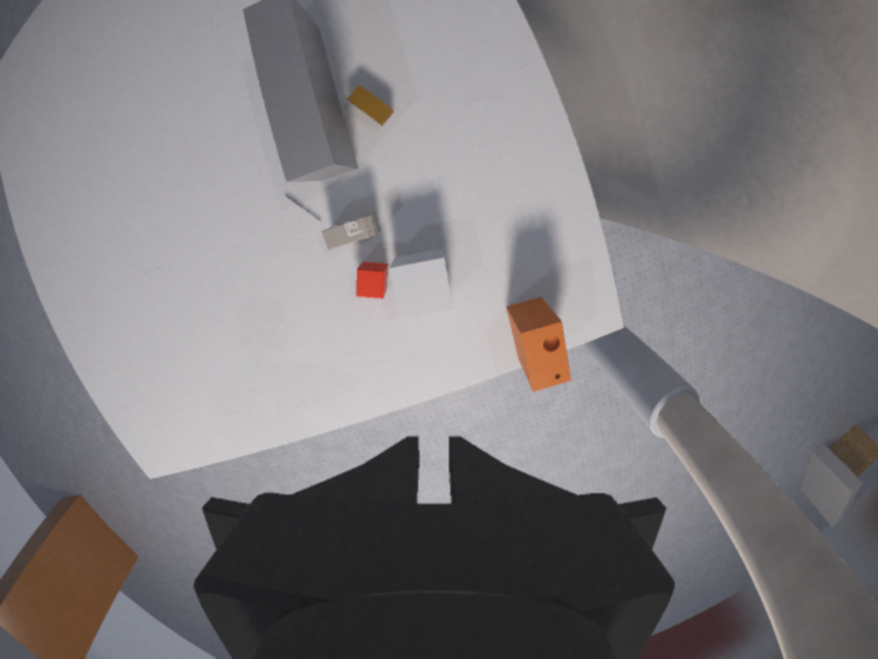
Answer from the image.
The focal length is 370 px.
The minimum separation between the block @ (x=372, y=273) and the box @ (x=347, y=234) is 26 mm.
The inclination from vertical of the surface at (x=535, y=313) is 0°.
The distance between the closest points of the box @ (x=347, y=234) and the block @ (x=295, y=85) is 49 mm.
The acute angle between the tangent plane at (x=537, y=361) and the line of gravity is 90°.
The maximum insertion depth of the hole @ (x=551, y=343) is 7 mm.
